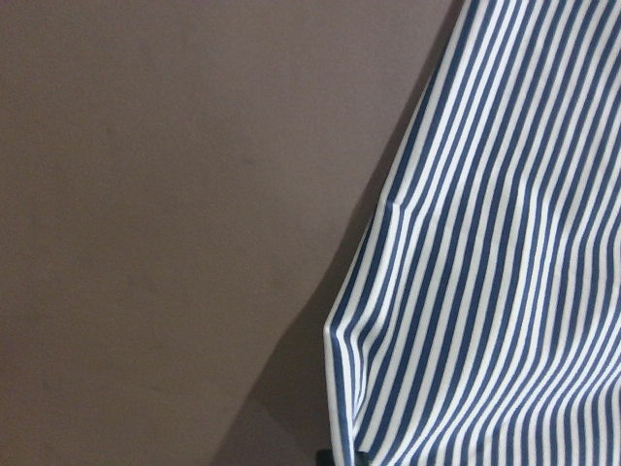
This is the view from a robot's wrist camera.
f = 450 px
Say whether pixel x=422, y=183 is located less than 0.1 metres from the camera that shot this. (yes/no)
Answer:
No.
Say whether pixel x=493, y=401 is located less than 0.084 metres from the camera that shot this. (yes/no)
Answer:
No.
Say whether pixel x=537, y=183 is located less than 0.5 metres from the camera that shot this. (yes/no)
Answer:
Yes.
